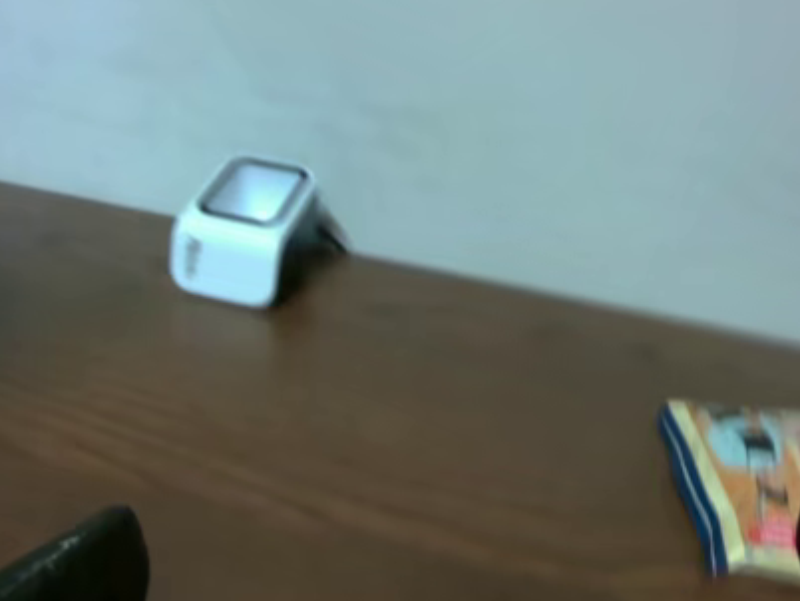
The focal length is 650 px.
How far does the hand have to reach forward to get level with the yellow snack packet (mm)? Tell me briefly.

Estimated 241 millimeters.

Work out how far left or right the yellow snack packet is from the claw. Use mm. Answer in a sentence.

It's 173 millimeters right.

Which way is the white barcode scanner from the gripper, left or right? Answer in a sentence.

The answer is left.

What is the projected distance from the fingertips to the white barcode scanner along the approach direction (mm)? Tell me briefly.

404 millimeters.

